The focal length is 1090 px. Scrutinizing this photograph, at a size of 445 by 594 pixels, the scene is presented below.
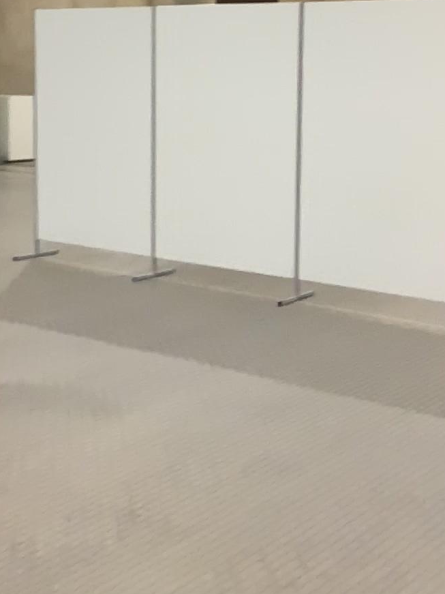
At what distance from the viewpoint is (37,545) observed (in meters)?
3.58

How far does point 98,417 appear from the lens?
4.74m

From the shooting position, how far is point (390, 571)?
3451 mm

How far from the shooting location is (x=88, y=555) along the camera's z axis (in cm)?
351

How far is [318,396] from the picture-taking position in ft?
16.6
